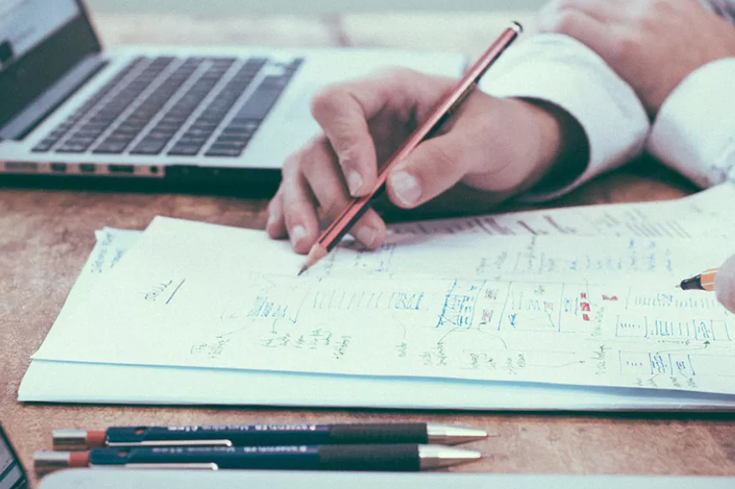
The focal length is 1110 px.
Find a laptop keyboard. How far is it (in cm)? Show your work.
Location: (174, 109)
Edge pixels: (32, 149), (298, 68)
Size in pixels = sqrt((298 - 32)^2 + (149 - 68)^2) = 278 px
Real size: about 15.1 cm
Distance from the camera = focal length * real size / size in pixels = 1110 * 15.1 / 278 = 60.3 cm
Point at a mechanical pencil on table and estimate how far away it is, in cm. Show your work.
Location: (263, 458)
Edge pixels: (35, 458), (480, 455)
Size in pixels = sqrt((480 - 35)^2 + (458 - 455)^2) = 445 px
Real size: about 13.2 cm
Distance from the camera = focal length * real size / size in pixels = 1110 * 13.2 / 445 = 32.9 cm
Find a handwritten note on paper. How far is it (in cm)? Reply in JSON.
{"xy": [414, 311], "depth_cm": 40.8}
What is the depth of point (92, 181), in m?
0.550
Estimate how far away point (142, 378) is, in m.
0.376
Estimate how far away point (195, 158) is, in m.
0.536
